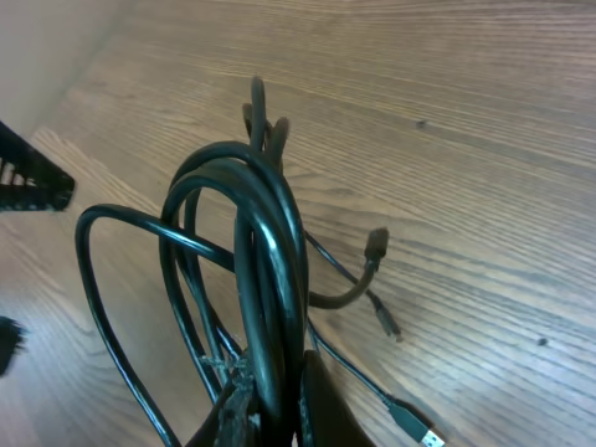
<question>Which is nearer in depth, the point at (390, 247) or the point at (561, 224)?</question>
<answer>the point at (561, 224)</answer>
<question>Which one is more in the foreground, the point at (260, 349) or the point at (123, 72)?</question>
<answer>the point at (260, 349)</answer>
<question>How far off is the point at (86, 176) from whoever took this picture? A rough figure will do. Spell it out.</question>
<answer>twenty-four inches</answer>
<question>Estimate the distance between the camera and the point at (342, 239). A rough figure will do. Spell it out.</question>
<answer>fifteen inches</answer>
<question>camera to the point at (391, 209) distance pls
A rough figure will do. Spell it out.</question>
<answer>fifteen inches</answer>
